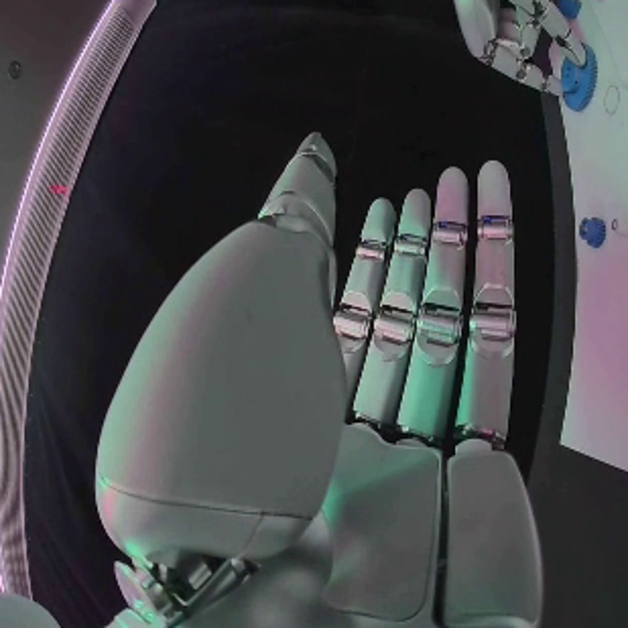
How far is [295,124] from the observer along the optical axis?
62.6 cm

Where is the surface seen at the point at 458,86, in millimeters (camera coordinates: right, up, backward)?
(365, 427, -529)

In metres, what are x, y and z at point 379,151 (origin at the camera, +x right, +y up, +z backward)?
(0.150, 0.286, -0.564)

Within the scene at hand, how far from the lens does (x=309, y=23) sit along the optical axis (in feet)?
2.151

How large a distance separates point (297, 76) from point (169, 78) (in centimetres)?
56.9

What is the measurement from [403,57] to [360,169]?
0.983ft

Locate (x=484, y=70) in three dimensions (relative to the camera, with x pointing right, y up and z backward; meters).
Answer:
(0.450, 0.471, -0.513)

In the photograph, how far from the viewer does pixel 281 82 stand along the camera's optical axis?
2.148 feet

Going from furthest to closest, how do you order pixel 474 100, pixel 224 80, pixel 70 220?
1. pixel 70 220
2. pixel 224 80
3. pixel 474 100

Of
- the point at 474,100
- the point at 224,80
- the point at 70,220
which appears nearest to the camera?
the point at 474,100

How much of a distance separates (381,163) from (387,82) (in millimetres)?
196

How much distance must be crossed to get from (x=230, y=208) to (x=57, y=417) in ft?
3.155

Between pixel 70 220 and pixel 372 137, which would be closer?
pixel 372 137

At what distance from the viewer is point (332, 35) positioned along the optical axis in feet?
2.061

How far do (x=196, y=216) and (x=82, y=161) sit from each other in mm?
838

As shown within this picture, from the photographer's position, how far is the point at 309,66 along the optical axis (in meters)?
0.636

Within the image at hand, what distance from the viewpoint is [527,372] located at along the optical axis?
0.446 m

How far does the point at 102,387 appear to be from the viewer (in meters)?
0.719

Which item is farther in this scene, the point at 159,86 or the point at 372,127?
the point at 159,86

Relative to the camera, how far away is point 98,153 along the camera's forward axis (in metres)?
0.872

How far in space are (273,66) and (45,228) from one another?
112.2 centimetres

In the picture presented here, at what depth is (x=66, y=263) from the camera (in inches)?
33.21

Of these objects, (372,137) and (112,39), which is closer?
(372,137)
